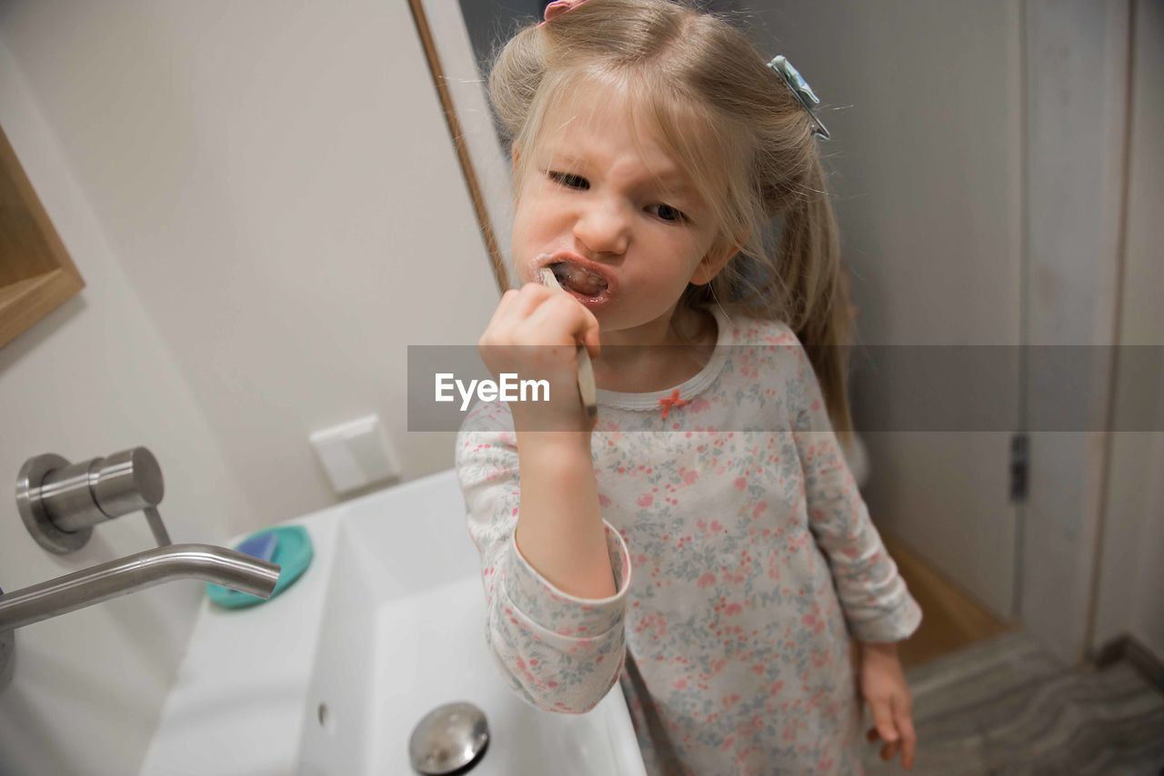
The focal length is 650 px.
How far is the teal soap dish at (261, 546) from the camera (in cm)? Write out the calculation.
Opposite edges: (206, 592), (312, 543)
True size ~ 12.1 cm
Size in pixels = sqrt((312 - 206)**2 + (592 - 543)**2) = 117 px
Depth = focal length * true size / size in pixels = 650 * 12.1 / 117 = 67.2 cm
